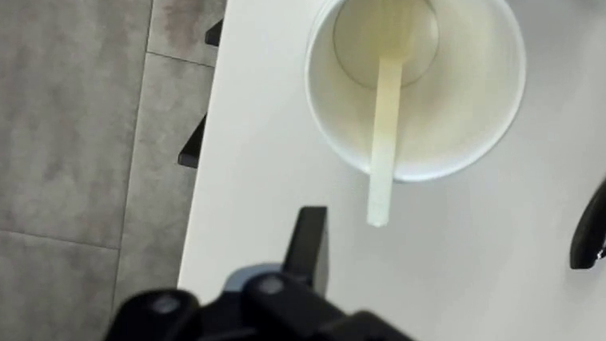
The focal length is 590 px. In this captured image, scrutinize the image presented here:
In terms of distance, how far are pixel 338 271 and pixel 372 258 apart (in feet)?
0.084

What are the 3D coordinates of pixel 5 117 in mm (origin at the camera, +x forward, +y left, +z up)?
(1287, 602, 107)

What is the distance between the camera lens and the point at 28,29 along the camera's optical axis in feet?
4.002

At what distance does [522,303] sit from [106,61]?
1.042m

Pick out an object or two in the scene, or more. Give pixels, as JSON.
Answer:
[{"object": "pale plastic fork", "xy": [384, 119]}]

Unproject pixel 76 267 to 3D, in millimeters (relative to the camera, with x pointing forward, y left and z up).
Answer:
(1421, 515, -223)

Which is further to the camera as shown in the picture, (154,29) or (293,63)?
(154,29)

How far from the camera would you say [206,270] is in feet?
1.365

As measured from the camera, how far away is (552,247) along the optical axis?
1.311 feet

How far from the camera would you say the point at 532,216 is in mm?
393

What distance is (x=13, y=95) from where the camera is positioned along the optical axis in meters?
1.270

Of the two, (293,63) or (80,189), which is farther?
(80,189)

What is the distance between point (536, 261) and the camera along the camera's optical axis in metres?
0.404

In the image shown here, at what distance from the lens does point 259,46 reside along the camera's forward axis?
0.360 metres

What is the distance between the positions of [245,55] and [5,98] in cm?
106.9

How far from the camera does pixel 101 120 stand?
1287 mm

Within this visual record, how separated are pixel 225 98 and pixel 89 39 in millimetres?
954

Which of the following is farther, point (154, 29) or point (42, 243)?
point (42, 243)
